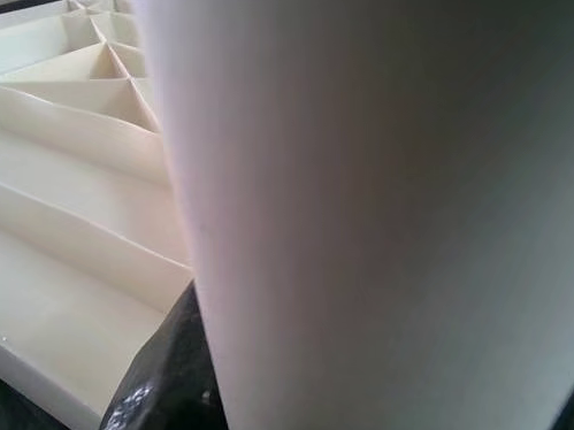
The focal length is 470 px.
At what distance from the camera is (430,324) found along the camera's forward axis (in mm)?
53

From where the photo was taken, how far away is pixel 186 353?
61mm

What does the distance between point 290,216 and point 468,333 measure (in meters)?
0.025

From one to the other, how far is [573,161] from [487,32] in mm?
16

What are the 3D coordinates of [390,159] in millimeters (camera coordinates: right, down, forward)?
(10, -5, 45)

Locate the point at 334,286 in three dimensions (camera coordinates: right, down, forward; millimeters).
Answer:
(5, 8, 53)

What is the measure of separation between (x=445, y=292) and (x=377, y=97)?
23mm

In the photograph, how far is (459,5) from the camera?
39 millimetres

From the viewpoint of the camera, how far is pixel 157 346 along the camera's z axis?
6.3cm

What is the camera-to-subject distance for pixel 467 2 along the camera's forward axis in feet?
0.127

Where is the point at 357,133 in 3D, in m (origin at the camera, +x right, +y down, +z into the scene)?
(0.007, -0.008, 0.045)

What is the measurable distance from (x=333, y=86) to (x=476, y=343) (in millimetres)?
34

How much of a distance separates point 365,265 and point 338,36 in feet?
0.077

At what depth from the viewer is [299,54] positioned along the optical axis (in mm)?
44

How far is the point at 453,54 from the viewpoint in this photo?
40 millimetres

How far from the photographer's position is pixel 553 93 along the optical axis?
0.041 meters

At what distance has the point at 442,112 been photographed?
4.2 cm

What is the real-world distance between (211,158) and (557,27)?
0.120ft
